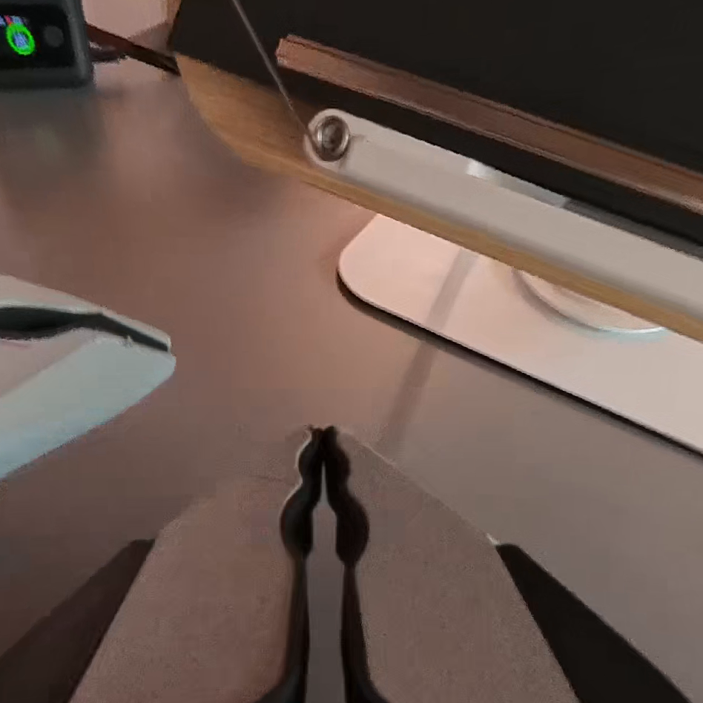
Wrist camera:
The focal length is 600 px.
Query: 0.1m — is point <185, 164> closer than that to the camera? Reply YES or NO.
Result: NO
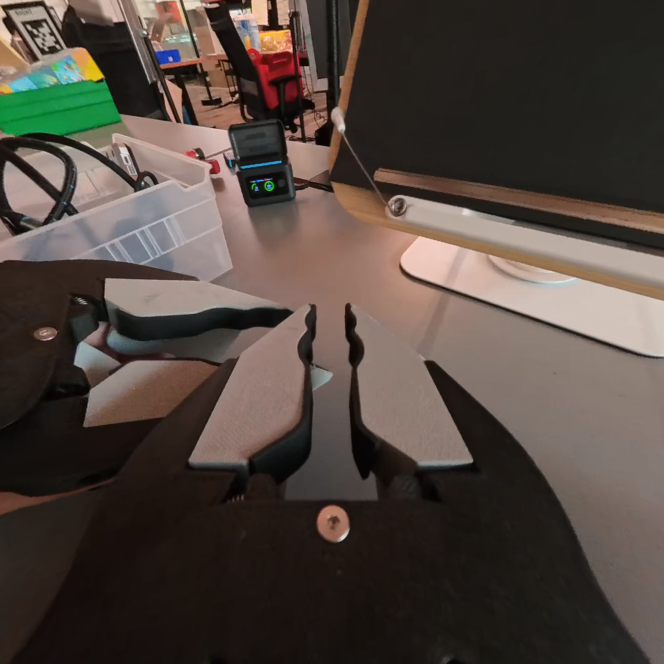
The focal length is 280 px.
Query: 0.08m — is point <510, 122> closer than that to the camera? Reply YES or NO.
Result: NO
